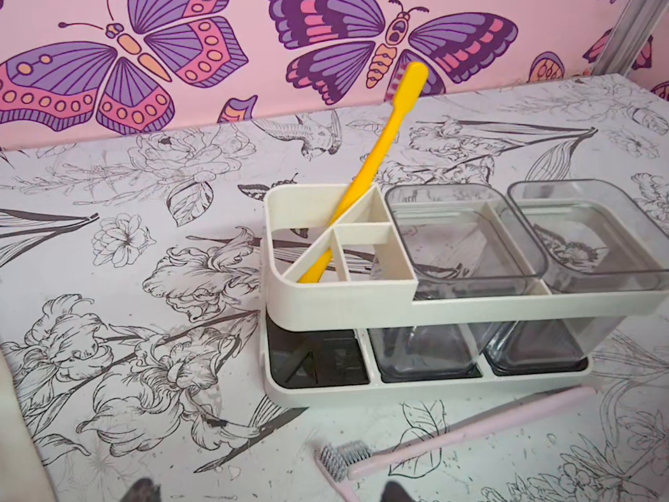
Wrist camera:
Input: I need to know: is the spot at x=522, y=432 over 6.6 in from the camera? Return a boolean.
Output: True
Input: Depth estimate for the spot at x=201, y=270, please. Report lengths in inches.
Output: 14 in.
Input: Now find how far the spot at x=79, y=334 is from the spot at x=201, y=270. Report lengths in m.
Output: 0.11 m.
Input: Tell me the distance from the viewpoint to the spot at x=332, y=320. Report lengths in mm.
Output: 228 mm.
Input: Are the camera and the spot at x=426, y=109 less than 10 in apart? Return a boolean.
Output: False
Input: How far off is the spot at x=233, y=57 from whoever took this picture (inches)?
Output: 20 in.
